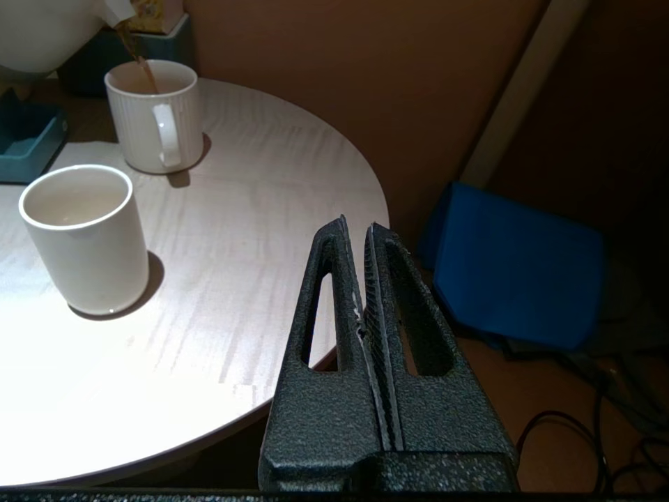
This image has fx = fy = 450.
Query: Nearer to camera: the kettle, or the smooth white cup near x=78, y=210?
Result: The smooth white cup
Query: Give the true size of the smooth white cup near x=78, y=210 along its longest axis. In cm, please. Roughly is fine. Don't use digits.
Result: Twelve centimetres
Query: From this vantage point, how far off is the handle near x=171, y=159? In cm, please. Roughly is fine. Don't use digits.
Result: Forty-seven centimetres
